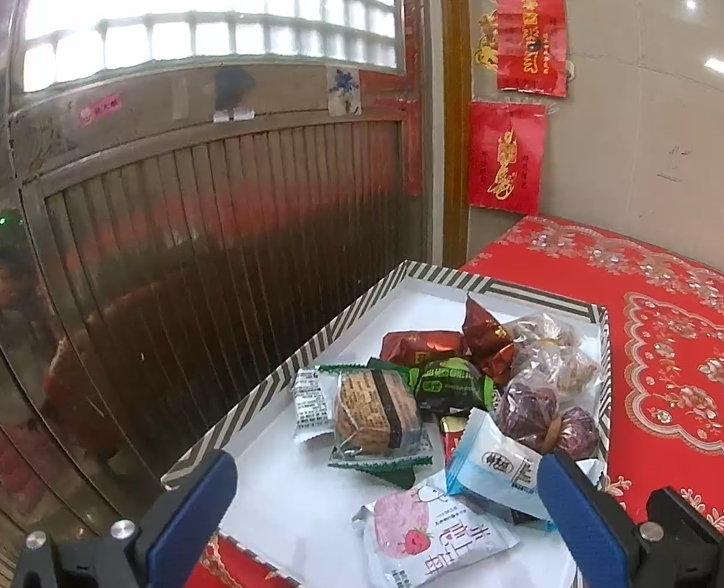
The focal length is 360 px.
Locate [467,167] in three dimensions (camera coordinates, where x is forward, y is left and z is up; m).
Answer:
(0.800, -0.243, 0.309)

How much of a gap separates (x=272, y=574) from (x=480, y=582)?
0.11 m

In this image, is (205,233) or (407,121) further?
(407,121)

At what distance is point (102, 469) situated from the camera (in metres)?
0.31

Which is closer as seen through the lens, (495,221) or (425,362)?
(425,362)

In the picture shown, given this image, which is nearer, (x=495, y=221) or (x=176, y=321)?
(x=176, y=321)

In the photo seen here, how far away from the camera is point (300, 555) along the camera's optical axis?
0.16 metres

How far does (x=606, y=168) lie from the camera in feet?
2.02

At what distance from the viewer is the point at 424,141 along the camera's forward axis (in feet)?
2.42

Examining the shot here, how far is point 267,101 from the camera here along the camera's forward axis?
1.340 ft

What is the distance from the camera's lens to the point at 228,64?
34.6cm

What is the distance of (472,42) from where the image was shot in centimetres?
68.1

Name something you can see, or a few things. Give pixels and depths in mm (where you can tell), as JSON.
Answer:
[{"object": "green packet", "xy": [450, 380], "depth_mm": 227}, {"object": "pale blue packet", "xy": [497, 473], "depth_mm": 157}, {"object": "clear-wrapped biscuit", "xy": [372, 408]}, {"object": "white strawberry packet", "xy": [433, 537], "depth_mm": 149}, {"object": "striped shallow box", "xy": [249, 413], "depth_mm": 228}, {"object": "metal door", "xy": [184, 225], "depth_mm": 378}]

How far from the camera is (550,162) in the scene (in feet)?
2.27

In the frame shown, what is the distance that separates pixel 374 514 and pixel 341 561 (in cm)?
3.5

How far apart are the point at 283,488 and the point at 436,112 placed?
2.486 feet

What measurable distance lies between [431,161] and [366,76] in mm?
284

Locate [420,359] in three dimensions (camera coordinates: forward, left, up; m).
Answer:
(0.280, -0.046, -0.052)
